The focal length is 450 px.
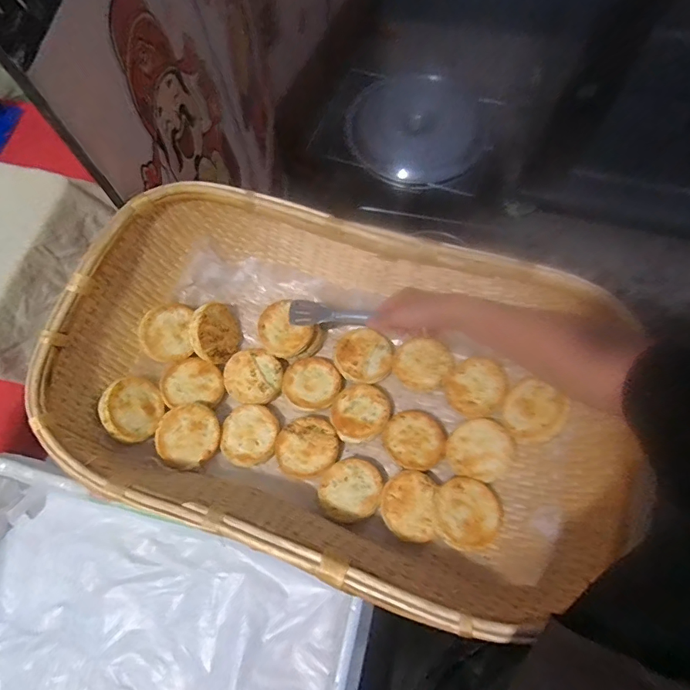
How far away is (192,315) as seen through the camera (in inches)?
29.88

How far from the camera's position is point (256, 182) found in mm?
1345

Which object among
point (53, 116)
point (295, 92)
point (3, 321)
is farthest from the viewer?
point (295, 92)

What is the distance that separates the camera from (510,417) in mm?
709

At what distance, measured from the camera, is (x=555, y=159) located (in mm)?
1825

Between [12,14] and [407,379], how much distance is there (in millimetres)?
683

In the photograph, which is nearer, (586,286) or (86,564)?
(586,286)

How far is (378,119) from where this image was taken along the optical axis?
1.596m

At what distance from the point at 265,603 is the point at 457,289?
568 mm

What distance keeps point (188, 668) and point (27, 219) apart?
3.057ft

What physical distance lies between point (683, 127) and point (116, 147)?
57.12 inches

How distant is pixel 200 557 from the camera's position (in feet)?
2.283

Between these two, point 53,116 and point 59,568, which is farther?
point 59,568

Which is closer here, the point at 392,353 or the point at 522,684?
the point at 522,684

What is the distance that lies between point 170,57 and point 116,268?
0.420m

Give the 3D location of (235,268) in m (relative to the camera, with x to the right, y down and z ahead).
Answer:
(-0.201, -0.141, 0.832)

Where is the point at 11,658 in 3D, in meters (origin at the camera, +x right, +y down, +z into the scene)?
(-0.488, 0.460, 0.666)

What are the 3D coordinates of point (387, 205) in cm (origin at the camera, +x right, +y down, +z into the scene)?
(20.3, -66.1, 215.6)

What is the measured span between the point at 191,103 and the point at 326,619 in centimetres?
95.2

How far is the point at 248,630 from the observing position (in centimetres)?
65.9

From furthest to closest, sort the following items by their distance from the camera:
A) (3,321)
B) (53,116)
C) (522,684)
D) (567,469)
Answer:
(3,321), (567,469), (53,116), (522,684)

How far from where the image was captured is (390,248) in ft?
2.344

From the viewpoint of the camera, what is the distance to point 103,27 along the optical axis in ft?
2.066
